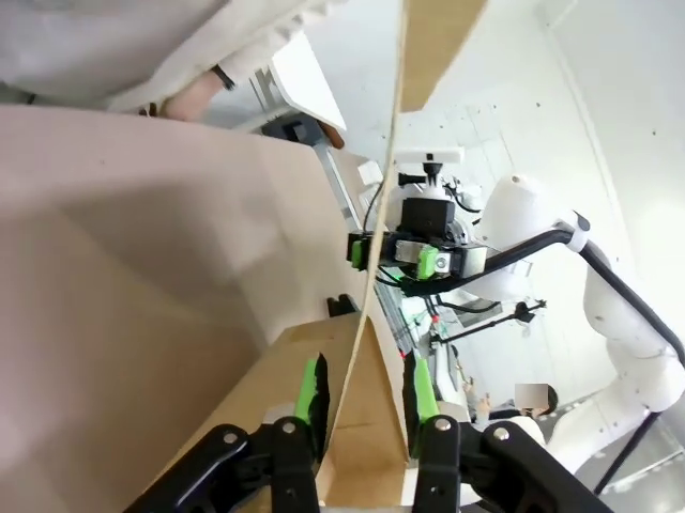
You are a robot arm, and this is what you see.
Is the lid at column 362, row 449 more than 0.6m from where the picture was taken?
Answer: No
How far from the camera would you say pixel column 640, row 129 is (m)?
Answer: 1.93
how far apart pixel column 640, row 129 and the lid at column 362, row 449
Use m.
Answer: 2.73
